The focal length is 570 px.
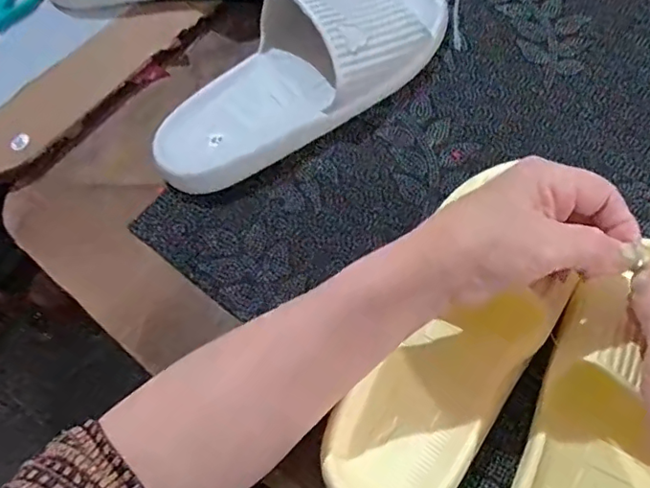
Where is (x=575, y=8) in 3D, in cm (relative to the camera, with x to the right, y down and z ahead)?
(22.5, -21.1, 48.0)

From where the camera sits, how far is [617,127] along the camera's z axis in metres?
0.419

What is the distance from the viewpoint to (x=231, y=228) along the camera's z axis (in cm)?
43.4

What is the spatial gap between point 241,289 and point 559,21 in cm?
35.5

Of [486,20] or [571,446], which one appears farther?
[486,20]

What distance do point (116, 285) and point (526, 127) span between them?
331 millimetres

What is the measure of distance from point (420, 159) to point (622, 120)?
165mm

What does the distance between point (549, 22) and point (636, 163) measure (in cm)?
15.8

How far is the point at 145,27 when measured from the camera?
0.540 metres

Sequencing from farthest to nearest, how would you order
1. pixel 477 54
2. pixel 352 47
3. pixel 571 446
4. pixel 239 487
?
pixel 477 54
pixel 352 47
pixel 239 487
pixel 571 446

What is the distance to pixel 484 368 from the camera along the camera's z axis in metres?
0.342

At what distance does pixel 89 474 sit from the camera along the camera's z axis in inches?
11.94

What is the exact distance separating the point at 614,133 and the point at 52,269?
433 mm

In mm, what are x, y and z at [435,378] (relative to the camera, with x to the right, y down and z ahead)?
(69, 83, 347)

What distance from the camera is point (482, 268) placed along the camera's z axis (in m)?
0.261

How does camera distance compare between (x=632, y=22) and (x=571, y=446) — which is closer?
(x=571, y=446)

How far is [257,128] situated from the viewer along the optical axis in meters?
0.449

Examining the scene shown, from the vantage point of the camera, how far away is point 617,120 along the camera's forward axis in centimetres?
42.2

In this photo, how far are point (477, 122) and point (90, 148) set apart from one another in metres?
0.319

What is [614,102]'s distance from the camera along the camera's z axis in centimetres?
43.1

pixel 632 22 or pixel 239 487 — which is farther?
pixel 632 22

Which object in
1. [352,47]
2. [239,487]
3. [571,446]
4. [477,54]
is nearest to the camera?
[571,446]

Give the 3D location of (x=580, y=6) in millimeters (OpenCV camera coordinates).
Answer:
(230, -213, 480)
